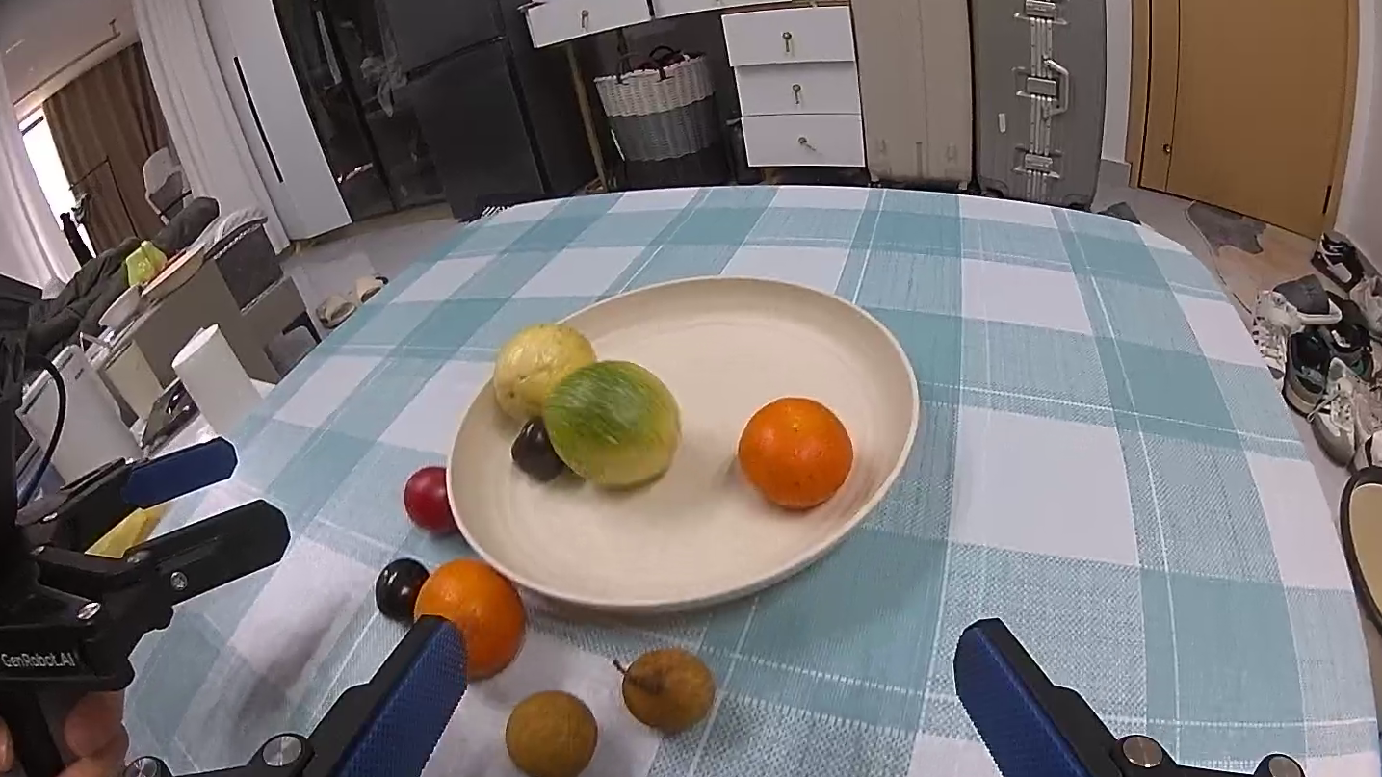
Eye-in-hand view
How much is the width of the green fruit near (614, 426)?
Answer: 0.050 m
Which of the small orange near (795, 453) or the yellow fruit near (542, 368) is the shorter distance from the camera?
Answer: The small orange
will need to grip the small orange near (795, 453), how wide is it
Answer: 0.039 m
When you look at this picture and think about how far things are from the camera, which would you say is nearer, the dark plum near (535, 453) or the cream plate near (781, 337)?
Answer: The dark plum
